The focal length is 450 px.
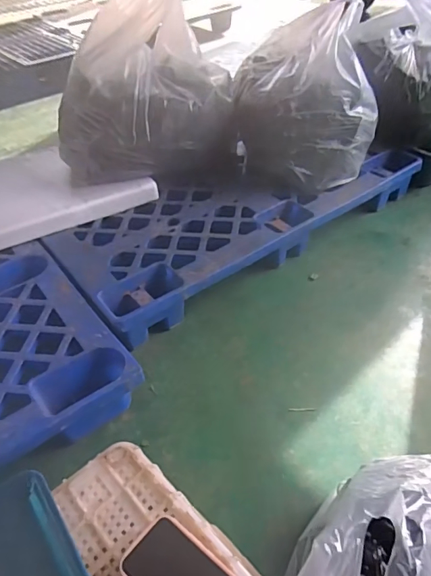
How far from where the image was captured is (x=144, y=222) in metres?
1.368

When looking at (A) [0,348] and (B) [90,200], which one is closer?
(A) [0,348]

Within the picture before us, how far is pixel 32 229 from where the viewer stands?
52.99 inches

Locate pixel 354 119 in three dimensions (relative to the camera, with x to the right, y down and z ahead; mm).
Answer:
(410, -495, 1344)

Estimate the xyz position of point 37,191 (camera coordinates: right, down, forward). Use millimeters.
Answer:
(-578, -313, 1497)

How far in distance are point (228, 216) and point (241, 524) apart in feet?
2.756

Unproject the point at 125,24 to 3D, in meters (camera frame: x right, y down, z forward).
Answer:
(-0.253, -0.739, 1.308)

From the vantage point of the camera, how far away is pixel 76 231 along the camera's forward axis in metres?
1.340

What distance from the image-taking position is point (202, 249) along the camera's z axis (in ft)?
4.102

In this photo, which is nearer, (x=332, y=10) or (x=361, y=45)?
(x=332, y=10)

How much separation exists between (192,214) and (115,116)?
340 mm

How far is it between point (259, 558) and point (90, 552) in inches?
14.30

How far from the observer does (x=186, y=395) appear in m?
1.050

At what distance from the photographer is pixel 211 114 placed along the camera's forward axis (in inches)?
54.38

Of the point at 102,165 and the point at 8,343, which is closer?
the point at 8,343

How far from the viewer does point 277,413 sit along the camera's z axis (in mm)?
994

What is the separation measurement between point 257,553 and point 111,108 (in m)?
1.151

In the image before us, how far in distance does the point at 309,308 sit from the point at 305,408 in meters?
0.334

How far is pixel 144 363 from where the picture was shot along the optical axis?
111.7 centimetres

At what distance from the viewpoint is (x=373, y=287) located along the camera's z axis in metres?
1.252

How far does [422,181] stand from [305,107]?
1.970ft

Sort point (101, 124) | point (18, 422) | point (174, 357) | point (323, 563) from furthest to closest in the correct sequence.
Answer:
point (101, 124)
point (174, 357)
point (18, 422)
point (323, 563)

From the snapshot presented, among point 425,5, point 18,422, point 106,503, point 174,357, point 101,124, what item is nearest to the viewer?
point 106,503
